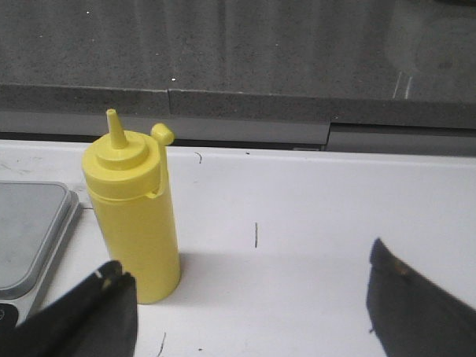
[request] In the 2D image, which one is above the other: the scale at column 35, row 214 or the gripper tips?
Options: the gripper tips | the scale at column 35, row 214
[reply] the scale at column 35, row 214
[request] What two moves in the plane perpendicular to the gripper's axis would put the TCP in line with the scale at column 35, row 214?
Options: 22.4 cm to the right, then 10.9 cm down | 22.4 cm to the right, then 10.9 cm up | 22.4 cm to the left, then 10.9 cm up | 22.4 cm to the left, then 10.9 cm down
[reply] 22.4 cm to the left, then 10.9 cm down
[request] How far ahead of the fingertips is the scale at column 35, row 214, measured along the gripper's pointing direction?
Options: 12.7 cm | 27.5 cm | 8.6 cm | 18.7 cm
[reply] 27.5 cm
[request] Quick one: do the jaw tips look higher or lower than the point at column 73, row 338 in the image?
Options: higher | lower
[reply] higher
